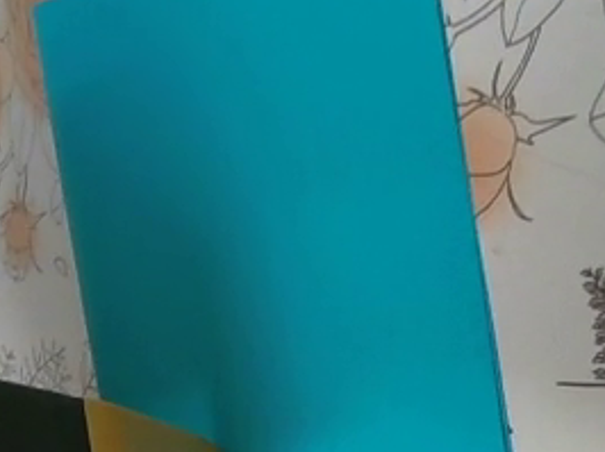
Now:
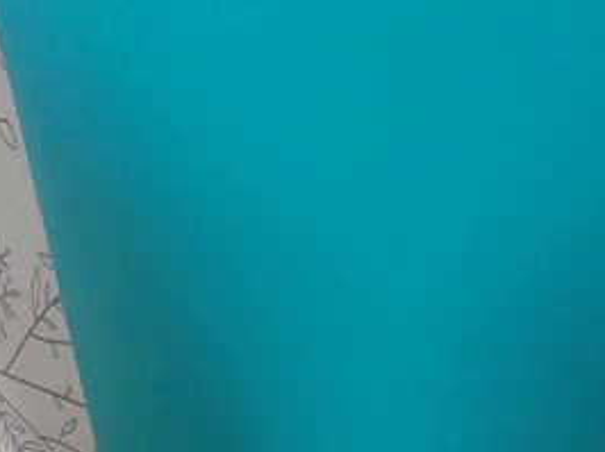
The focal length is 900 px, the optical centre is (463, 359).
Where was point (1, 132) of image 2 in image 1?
[58, 267]
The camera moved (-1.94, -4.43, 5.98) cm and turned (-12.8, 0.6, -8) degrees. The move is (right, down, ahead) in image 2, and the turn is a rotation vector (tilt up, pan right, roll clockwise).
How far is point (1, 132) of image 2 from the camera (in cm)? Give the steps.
Same point in image 1: (58, 267)
Lens distortion: small
With the camera's turn undone = (58, 267) rotated by (12.8, -0.6, 8) degrees = (55, -6)
Parallax in y = -6 - 132 = -138 px
Pixels from centre = -6 - 359 = -365 px
Depth = (focal length * move down - pixels from centre * move ahead) / parallax = (900 * (-4.43) - (-365) * 5.98) / (-138) = (-3987 - (-2182.7)) / (-138) = -1804.3 / (-138) = 13.1 cm
